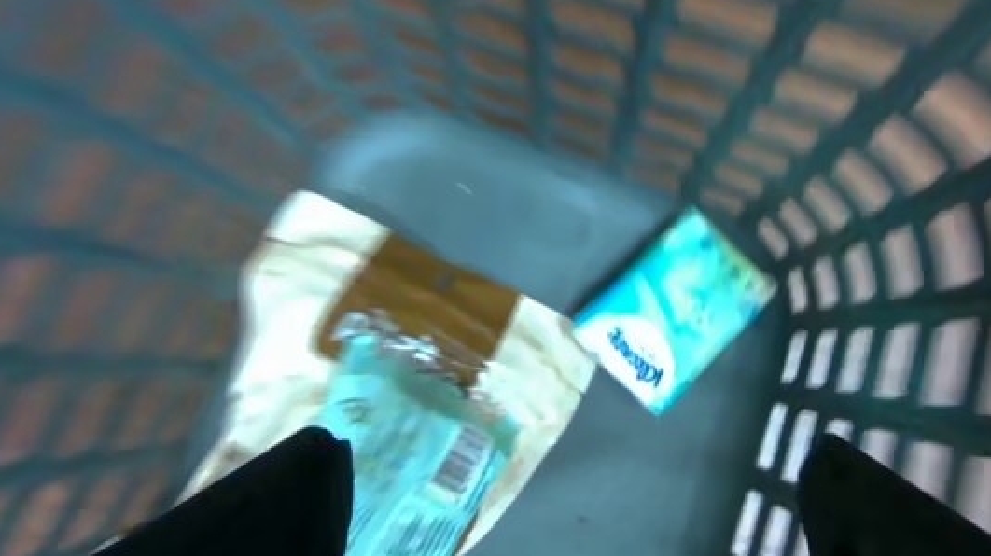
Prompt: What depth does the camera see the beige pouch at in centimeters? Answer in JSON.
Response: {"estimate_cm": 26}

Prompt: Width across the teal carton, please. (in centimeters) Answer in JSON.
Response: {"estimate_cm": 5}

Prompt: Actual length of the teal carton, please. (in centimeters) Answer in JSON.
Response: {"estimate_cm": 8}

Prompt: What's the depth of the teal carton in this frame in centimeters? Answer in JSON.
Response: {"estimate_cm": 25}

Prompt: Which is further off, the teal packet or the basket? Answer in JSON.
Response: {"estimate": "teal packet"}

